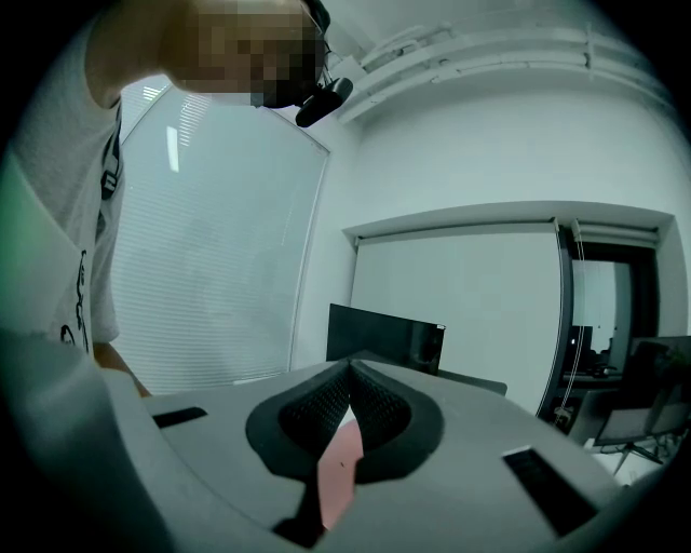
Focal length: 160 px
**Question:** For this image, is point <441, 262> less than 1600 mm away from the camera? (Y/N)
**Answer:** Y.

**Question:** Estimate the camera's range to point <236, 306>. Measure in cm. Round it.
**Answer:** Estimated at 79 cm.

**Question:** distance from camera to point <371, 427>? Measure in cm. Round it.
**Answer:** Depth: 7 cm.

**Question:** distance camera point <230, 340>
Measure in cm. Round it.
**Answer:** Roughly 75 cm.

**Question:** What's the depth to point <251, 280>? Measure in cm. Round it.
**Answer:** Roughly 85 cm from the viewpoint.

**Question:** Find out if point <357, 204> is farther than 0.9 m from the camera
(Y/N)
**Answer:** Y.

